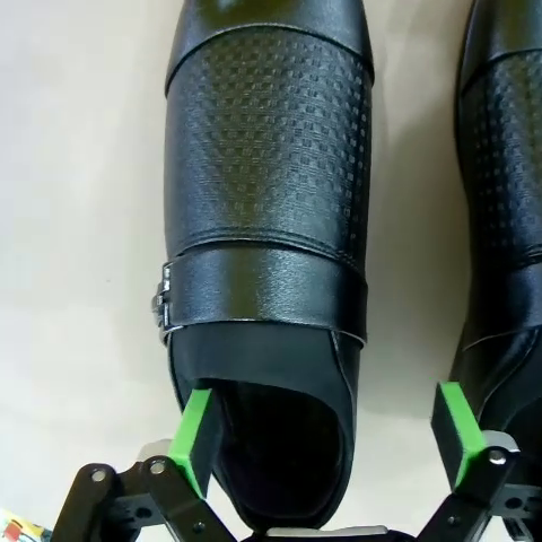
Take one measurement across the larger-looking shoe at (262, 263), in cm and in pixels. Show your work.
True size ≈ 6.5 cm
Edge pixels: (169, 261), (364, 267)
Size in pixels = √((364 - 169)² + (267 - 261)²) = 195 px
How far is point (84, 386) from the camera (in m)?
0.251
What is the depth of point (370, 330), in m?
0.216
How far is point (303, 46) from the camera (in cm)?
12.5
